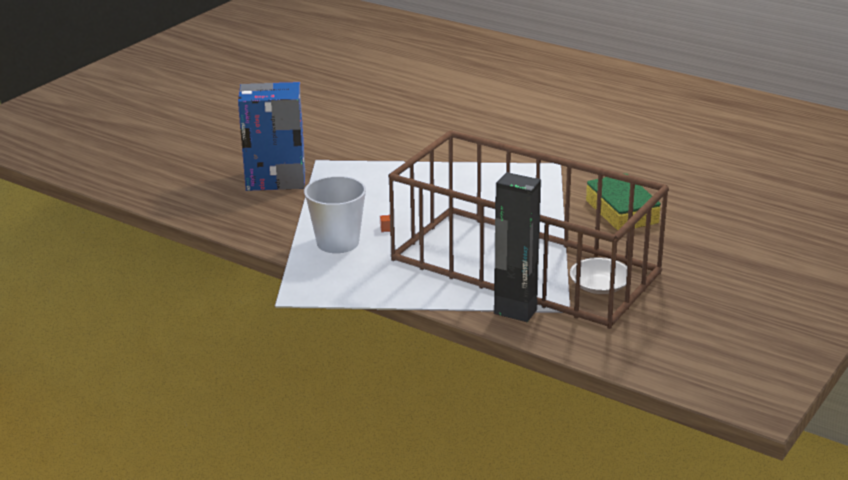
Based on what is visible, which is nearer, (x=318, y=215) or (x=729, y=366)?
(x=729, y=366)

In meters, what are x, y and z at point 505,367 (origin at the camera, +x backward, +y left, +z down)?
(-3.003, -0.177, 0.277)

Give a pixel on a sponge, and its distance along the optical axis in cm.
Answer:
(620, 201), 209.3 cm

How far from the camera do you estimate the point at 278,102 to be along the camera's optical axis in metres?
2.141

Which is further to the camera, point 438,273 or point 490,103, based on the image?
point 490,103

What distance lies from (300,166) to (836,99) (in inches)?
38.28

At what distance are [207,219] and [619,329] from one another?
2.220 ft

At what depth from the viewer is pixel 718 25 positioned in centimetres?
252.2

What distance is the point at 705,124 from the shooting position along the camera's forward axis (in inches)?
94.81

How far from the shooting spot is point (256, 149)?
2.179 metres

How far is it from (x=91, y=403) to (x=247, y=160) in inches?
37.75

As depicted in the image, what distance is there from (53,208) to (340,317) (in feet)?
3.148

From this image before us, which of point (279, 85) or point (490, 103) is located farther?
point (490, 103)

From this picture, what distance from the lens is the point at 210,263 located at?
3404mm

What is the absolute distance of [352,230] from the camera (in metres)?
2.020

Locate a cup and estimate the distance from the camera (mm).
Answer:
(336,212), 1988 mm

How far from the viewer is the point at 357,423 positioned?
2.838m

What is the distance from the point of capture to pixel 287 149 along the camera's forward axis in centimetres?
218.2

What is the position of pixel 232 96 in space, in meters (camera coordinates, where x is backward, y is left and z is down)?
(-2.540, 0.352, -0.264)
